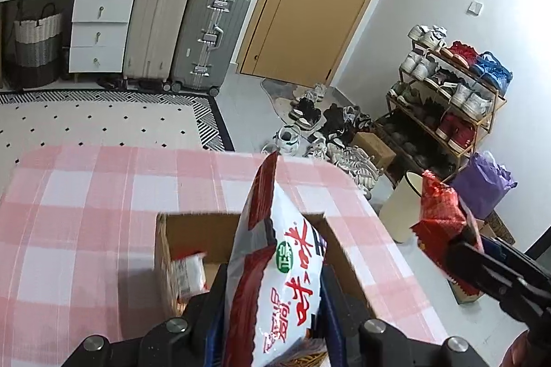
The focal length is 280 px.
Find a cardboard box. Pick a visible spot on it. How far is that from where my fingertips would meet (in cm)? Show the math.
Where the fingertips would meet: pixel (277, 279), depth ≈ 13.1 cm
Cardboard box: pixel (381, 154), depth ≈ 208.5 cm
Ahead = object depth − fingertip depth = 208.5 − 13.1 = 195.4 cm
Right of the fingertips ≈ 81.5 cm
Down from the fingertips ≈ -43.3 cm
Straight-line distance = √(ahead² + right² + down²) = √(195.4² + 81.5² + (-43.3)²) = 216.1 cm
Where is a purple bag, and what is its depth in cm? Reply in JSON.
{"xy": [481, 186], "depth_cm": 162.2}
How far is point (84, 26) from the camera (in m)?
1.19
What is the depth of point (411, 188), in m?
1.54
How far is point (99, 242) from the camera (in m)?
0.37
